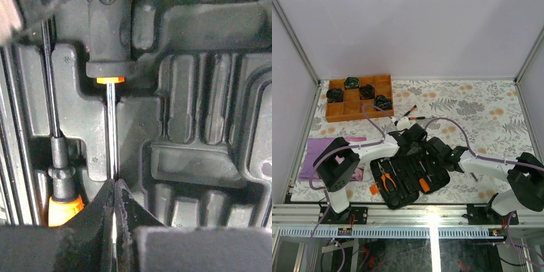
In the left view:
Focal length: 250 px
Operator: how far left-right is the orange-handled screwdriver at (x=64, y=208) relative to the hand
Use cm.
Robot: left 3.3 centimetres
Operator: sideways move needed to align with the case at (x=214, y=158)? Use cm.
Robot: right 5.4 centimetres
